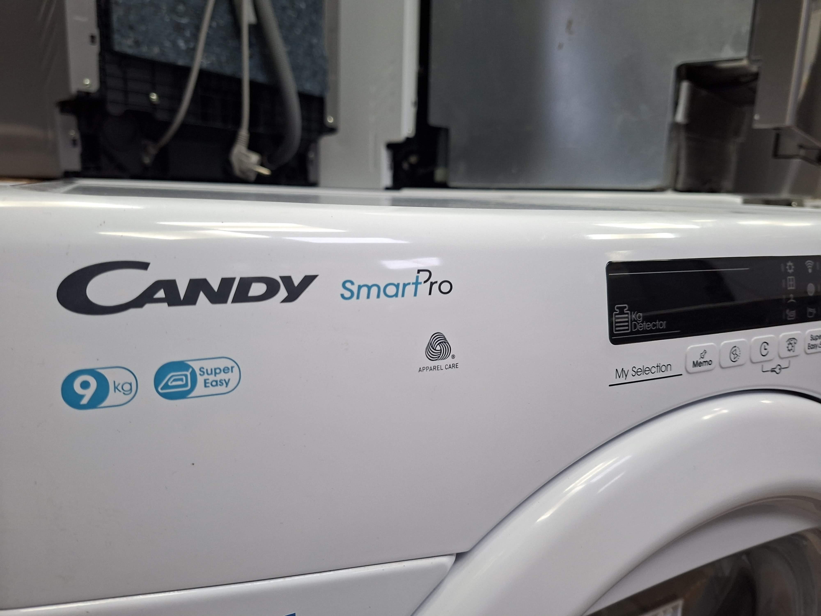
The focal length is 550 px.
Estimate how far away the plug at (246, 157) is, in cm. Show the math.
Opposite edges: (241, 129), (267, 175)
Actual span ≈ 6.7 cm
Apparent span = √((267 - 241)² + (175 - 129)²) = 53 px
Distance = focal length · actual span / apparent span = 550 · 6.7 / 53 = 69.5 cm
